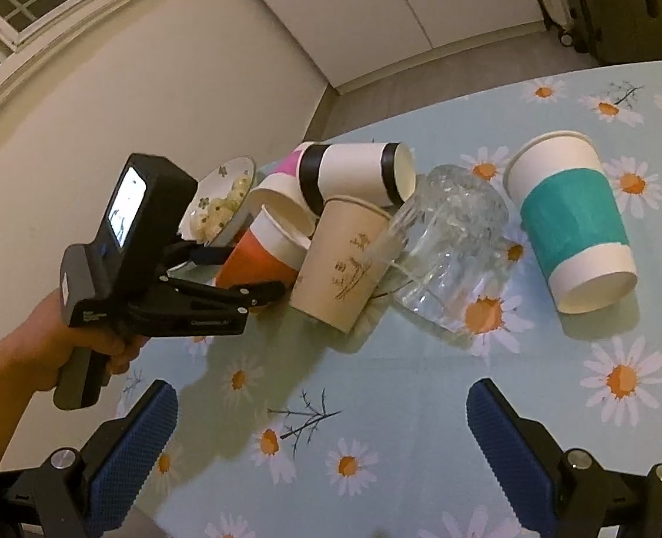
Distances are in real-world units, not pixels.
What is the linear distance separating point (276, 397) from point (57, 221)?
648 millimetres

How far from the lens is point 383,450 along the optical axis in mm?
211

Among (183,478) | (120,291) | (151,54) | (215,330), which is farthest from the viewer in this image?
(151,54)

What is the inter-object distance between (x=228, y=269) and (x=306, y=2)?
1404 millimetres

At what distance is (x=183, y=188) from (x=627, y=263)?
0.831 feet

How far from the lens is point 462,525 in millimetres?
156

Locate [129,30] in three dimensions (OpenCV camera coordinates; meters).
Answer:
(-0.561, -0.688, 0.737)

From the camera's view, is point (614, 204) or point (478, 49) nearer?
point (614, 204)

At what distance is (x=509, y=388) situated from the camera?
189mm

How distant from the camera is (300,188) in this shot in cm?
33.4

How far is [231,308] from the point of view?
25.0cm

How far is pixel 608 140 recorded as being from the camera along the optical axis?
0.747 ft

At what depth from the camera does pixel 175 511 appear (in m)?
0.266

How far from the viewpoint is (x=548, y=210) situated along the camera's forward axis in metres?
0.174

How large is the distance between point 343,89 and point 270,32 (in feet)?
1.468

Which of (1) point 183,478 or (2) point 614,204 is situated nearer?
(2) point 614,204

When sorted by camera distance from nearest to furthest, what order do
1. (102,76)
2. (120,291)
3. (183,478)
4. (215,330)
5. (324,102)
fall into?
(120,291) < (215,330) < (183,478) < (102,76) < (324,102)

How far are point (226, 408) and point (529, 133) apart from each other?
38.2 centimetres

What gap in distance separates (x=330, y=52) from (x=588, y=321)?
1569mm

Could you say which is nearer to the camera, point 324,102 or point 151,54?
point 151,54

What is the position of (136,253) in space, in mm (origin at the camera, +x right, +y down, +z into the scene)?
(-118, -11, 197)

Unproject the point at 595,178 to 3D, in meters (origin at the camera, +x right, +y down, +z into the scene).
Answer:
(0.150, -0.053, 0.160)

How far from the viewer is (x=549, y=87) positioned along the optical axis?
0.298 m
